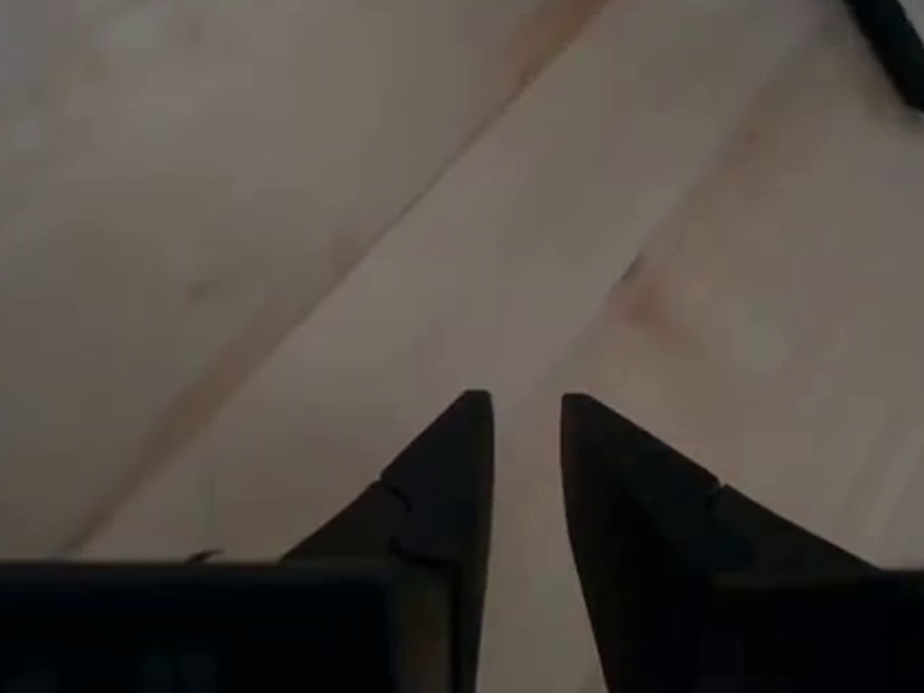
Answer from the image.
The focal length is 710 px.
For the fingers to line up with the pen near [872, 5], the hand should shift 0.108 metres to the right.
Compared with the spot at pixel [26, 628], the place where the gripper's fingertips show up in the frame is higher.
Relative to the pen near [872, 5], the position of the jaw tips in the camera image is lower.
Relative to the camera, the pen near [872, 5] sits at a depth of 0.204 metres.
